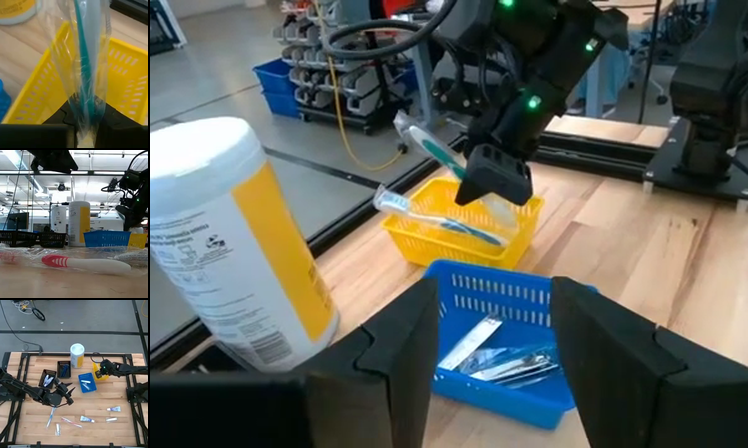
Tell me which of the surface at (498, 373) and the surface at (616, 332) sits nearer to the lens.

the surface at (616, 332)

Estimate how far from the lens the surface at (579, 335) is. In centimetres, please.

8.5cm

From the camera, how far is the surface at (282, 171), in centimetres?

286.7cm

